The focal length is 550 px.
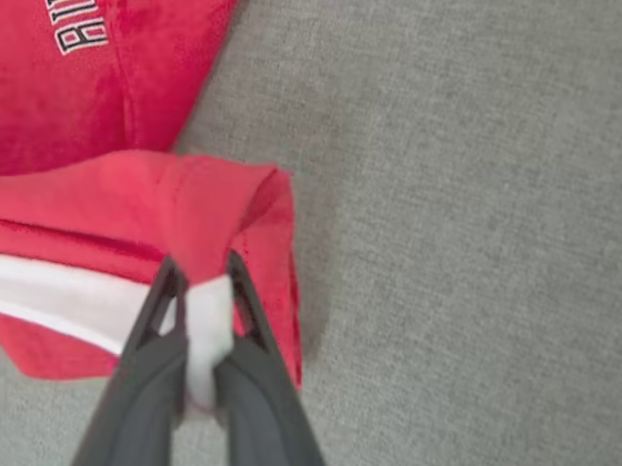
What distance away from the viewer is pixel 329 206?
0.614ft

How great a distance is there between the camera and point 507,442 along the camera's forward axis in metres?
0.174

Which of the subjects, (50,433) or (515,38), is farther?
(50,433)

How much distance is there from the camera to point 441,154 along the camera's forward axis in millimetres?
172

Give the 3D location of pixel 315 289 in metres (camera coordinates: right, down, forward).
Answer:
(0.001, 0.019, 0.191)

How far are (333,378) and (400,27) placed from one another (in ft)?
0.379

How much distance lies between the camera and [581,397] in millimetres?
165

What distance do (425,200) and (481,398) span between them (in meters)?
0.061

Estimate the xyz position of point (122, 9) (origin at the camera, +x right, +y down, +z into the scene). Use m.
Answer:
(-0.067, -0.081, 0.187)

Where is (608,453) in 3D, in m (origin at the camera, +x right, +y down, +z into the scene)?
(0.079, 0.059, 0.164)

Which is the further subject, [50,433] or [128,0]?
[50,433]

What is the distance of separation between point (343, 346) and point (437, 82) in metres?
0.088

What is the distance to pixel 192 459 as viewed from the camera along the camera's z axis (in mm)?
219

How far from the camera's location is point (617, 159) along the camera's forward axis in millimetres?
157

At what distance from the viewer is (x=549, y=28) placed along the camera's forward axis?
0.160 meters

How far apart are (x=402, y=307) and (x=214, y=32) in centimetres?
11.5

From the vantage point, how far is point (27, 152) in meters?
0.203

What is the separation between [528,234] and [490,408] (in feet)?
0.172

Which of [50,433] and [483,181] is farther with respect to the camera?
[50,433]

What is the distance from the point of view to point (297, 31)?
187mm

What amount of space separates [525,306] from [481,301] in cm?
1.1
